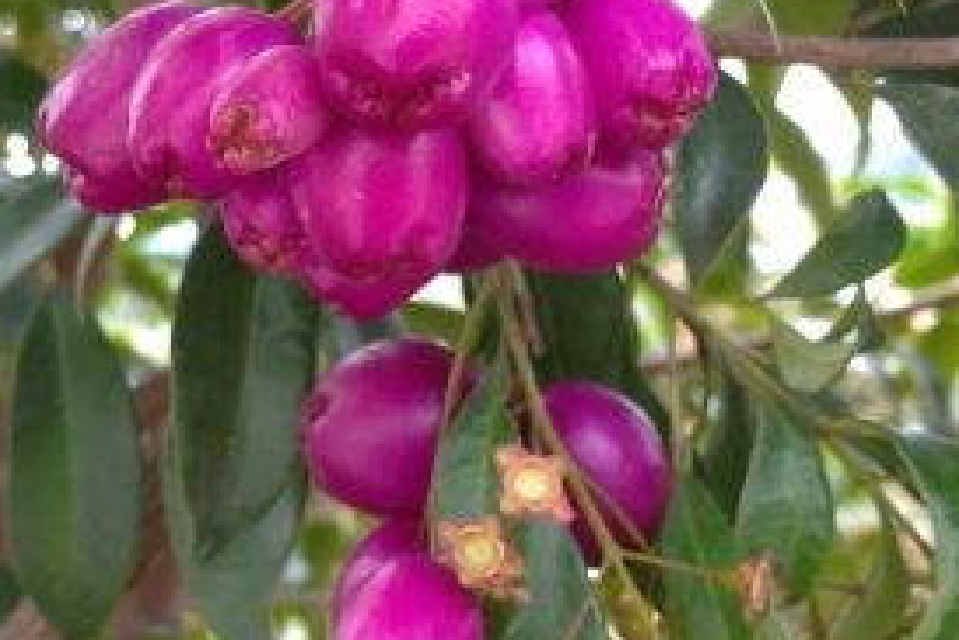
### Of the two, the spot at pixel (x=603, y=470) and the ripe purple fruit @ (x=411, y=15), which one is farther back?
spot at pixel (x=603, y=470)

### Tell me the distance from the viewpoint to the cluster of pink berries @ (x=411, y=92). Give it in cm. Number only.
37.9

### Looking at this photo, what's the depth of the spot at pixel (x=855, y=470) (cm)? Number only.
44.8

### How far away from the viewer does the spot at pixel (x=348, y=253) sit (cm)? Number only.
39.0

